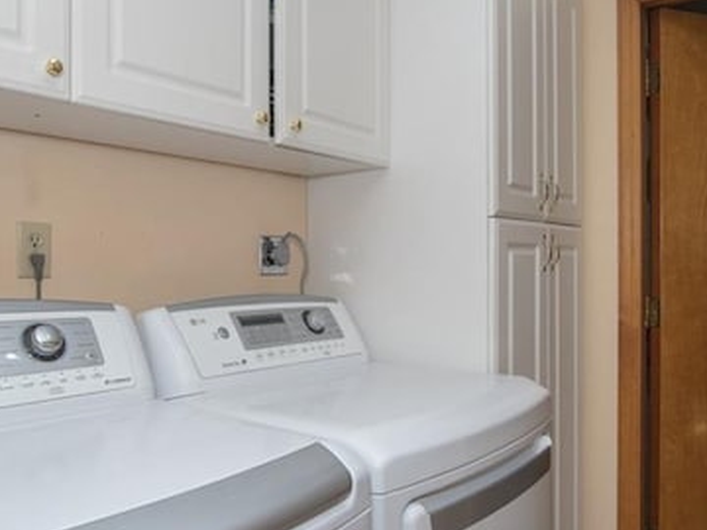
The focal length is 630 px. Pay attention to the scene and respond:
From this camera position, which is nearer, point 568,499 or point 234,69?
point 234,69

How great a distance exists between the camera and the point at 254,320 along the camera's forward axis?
1427 mm

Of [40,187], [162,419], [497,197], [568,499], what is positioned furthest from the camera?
[568,499]

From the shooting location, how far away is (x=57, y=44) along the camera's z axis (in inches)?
40.3

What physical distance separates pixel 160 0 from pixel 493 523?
111 cm

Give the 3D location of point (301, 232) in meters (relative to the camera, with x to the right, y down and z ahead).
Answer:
(-0.16, -0.10, 1.92)

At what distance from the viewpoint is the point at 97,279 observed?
1.40 m

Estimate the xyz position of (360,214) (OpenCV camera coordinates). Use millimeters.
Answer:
(18, -143, 1798)

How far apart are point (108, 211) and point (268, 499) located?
3.12 feet

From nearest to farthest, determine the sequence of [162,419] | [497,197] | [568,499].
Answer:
[162,419] → [497,197] → [568,499]

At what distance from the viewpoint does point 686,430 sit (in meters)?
2.01

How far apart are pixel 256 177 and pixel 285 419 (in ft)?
3.04

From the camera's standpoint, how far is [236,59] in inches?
52.1

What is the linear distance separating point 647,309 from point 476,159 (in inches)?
33.5

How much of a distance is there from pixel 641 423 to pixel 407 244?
0.97m

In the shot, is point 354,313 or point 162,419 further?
point 354,313

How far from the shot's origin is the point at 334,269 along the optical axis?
6.07ft

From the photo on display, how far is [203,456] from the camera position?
0.82m

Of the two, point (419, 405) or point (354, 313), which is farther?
point (354, 313)

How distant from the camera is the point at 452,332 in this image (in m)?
1.61

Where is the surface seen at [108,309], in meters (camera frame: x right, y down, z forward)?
(-0.48, 0.09, 1.20)

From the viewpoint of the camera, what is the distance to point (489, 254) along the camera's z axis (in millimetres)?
1558

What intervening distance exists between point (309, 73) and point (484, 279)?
0.65m
